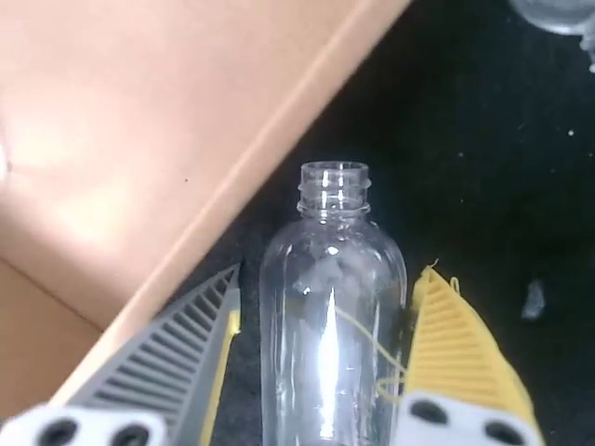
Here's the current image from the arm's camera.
distance from camera to the surface at (233,310)? Use a full sentence. Along the camera's viewing axis, the surface at (233,310) is 113 mm out.
distance from camera to the surface at (509,210)? Use a full sentence. Along the camera's viewing axis, the surface at (509,210) is 136 mm out.
distance from camera to the surface at (26,371)? Use a full sentence. Along the camera's viewing axis, the surface at (26,371) is 125 mm out.
distance from camera to the surface at (339,302)? Use a full sentence. Along the camera's viewing axis, the surface at (339,302) is 106 mm out.
distance from camera to the surface at (370,280)? Use a full sentence. Along the camera's viewing axis, the surface at (370,280) is 109 mm out.
distance from camera to the surface at (253,373)? Use a full sentence. Along the camera's viewing axis, the surface at (253,373) is 158 mm out.
In three-dimensional space, how far apart are the surface at (509,210) and the surface at (233,310)? Use a full sentence. The Euclidean distance from the surface at (509,210) to the surface at (233,310) measures 93 mm.
The surface at (339,302) from the surface at (370,280), distance? Use a full sentence. The distance of the surface at (339,302) from the surface at (370,280) is about 10 mm.
